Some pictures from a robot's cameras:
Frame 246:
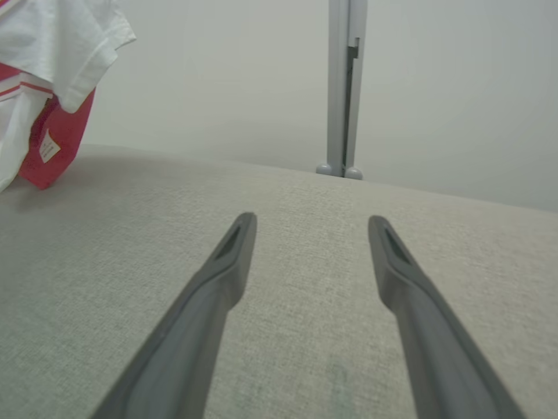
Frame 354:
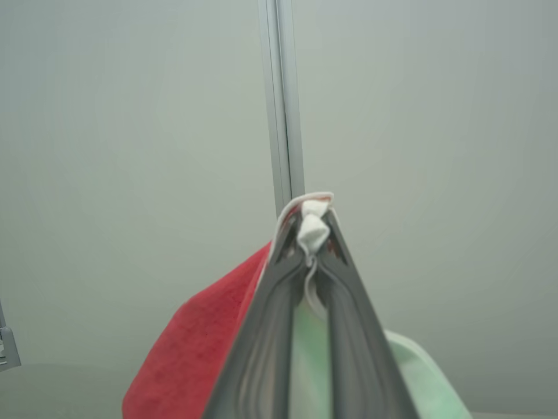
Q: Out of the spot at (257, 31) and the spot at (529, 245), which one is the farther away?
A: the spot at (257, 31)
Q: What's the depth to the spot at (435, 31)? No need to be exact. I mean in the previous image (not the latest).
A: roughly 17in
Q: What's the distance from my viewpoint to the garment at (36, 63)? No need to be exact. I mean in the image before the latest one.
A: roughly 9in
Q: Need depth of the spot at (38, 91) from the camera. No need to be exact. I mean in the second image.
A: roughly 31in
